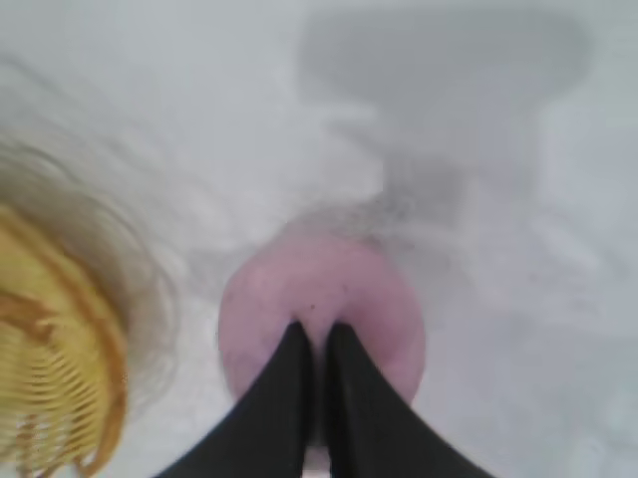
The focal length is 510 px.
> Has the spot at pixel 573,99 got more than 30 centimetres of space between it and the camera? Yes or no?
No
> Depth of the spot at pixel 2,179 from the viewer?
Maybe 21.3 centimetres.
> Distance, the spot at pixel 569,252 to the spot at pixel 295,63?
They're about 13.8 centimetres apart.
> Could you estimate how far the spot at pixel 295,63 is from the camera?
It's 21.2 centimetres away.
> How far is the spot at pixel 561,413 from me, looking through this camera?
Close to 21.8 centimetres.
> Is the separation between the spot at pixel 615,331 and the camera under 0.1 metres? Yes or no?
No
